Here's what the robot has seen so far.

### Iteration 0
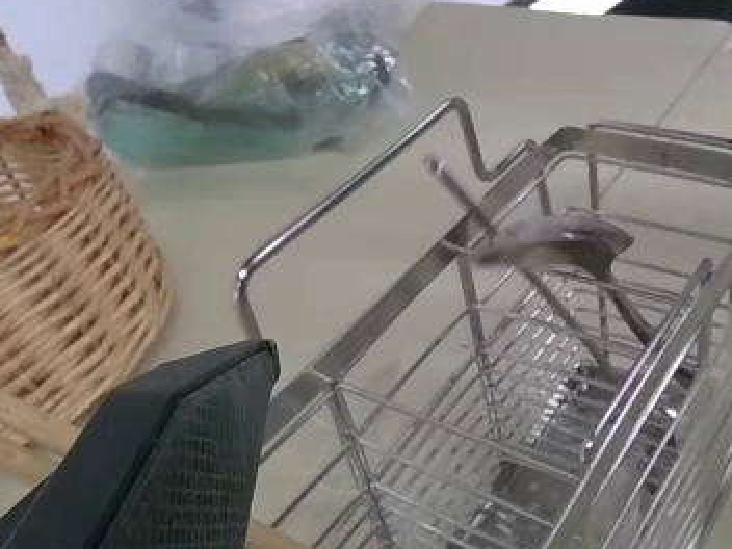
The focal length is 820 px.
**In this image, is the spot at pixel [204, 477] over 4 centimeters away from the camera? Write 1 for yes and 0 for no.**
1

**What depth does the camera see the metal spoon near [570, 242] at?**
22.8 centimeters

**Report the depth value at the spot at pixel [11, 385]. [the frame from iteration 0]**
39.3 centimeters

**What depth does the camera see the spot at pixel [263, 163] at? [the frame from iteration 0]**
61.9 centimeters


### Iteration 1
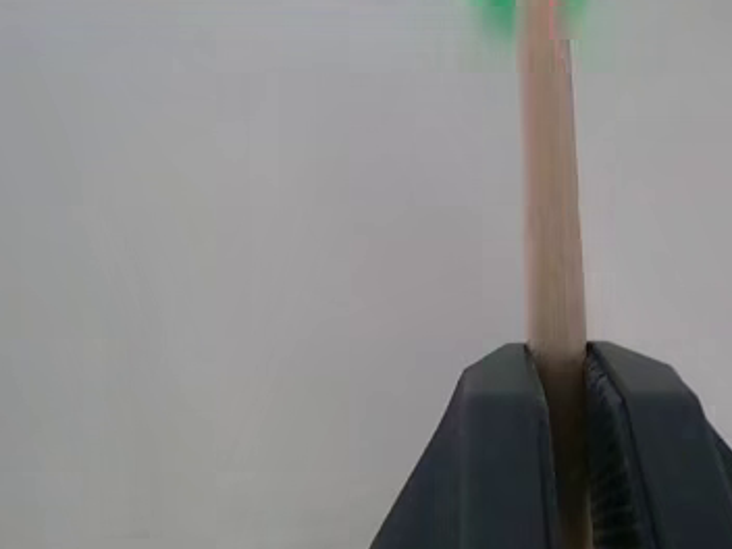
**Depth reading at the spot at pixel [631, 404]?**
7.2 centimeters


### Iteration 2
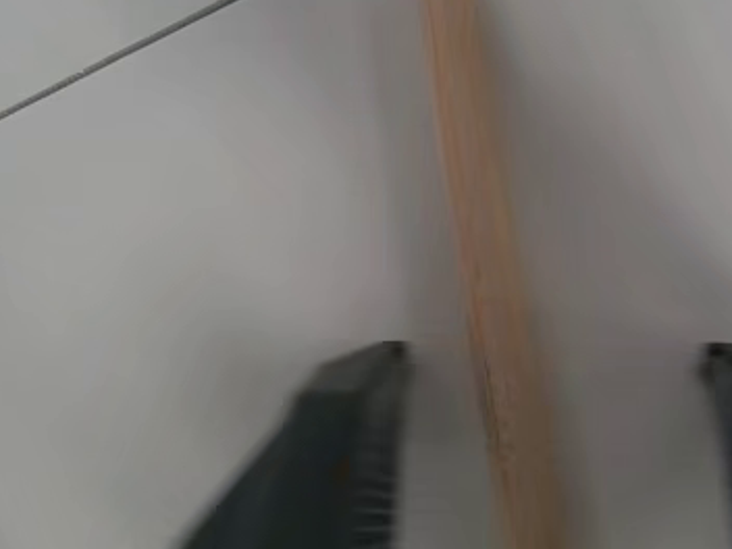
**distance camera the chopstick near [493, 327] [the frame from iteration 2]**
9.6 centimeters

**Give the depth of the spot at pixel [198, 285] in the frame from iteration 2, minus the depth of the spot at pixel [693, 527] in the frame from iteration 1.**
4.9 centimeters

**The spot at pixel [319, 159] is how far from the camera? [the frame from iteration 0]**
60.9 centimeters

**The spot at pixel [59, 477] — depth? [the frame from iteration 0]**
7.0 centimeters

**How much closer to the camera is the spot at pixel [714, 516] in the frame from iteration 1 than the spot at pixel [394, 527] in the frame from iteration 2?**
3.1 centimeters

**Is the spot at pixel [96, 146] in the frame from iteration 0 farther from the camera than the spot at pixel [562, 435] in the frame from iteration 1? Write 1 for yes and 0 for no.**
1

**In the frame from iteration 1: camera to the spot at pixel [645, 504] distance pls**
6.3 centimeters

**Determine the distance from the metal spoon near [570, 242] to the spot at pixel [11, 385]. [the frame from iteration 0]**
27.9 centimeters

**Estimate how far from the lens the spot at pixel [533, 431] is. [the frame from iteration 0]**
31.2 centimeters

